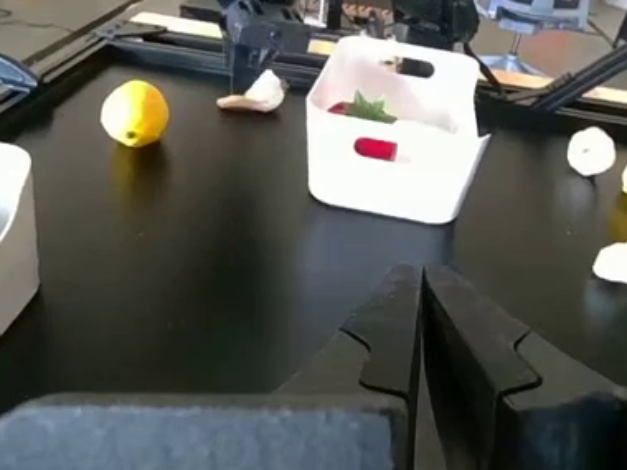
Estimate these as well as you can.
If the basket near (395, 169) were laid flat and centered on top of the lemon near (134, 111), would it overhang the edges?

yes

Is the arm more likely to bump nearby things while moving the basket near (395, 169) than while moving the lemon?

yes

